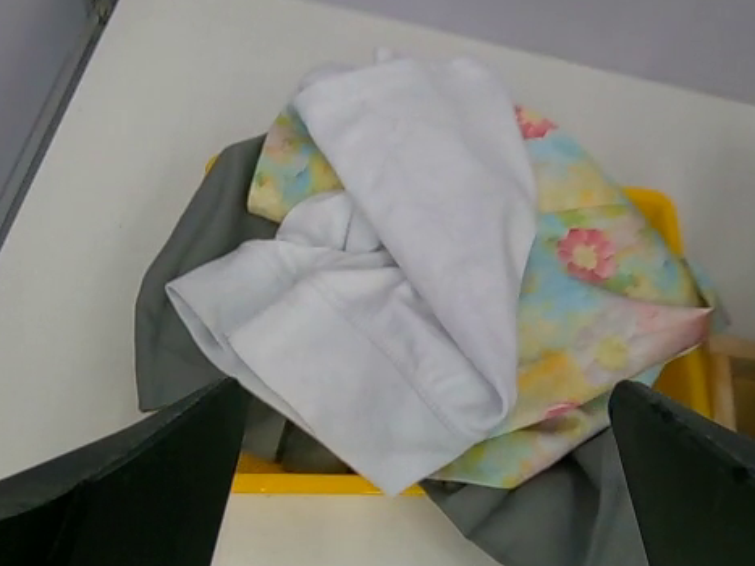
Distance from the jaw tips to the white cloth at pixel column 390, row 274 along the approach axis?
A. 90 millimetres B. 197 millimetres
B. 197 millimetres
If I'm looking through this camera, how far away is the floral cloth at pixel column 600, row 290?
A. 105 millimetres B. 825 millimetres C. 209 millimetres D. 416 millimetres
D. 416 millimetres
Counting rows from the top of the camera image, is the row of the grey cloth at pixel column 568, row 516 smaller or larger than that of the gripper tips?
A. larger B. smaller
A. larger
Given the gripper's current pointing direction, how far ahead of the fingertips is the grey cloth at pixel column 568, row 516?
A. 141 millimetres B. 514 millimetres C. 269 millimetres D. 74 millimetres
D. 74 millimetres
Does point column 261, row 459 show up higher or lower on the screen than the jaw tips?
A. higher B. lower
B. lower
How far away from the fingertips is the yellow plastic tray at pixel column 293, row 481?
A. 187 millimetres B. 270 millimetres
B. 270 millimetres
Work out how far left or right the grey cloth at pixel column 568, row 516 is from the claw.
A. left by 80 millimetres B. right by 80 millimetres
B. right by 80 millimetres
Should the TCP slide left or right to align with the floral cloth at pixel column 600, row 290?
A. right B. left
A. right
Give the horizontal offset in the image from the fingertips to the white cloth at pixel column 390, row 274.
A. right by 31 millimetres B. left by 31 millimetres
B. left by 31 millimetres
